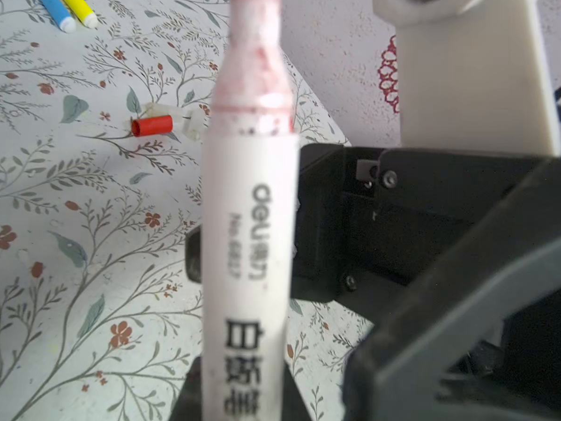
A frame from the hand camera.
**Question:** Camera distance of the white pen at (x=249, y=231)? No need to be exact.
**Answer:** Roughly 5 cm.

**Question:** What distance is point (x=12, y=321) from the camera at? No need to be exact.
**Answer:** Roughly 17 cm.

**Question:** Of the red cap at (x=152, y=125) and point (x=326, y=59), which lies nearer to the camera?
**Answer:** The red cap at (x=152, y=125).

